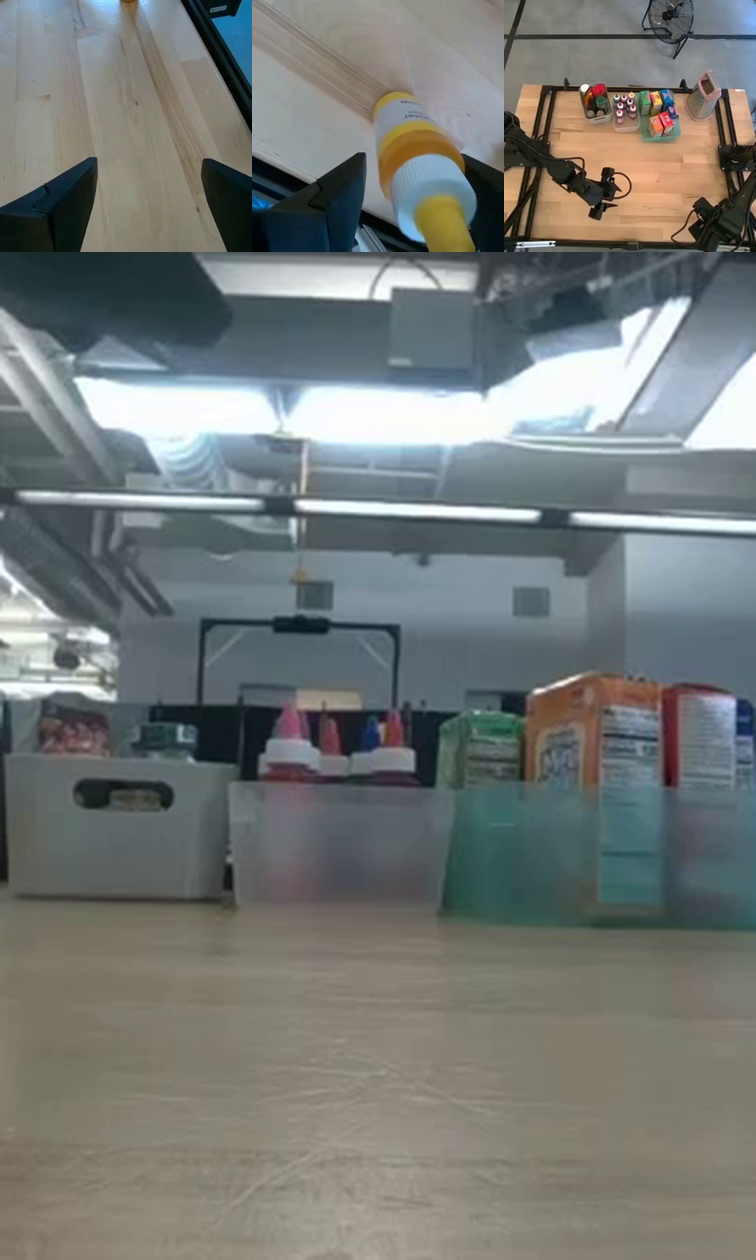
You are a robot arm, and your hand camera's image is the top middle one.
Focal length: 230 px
Input: Determine whether the yellow-capped bottle near column 417, row 164 is within 0.7 inches of the end-effector fingertips. (yes/no)
Output: No.
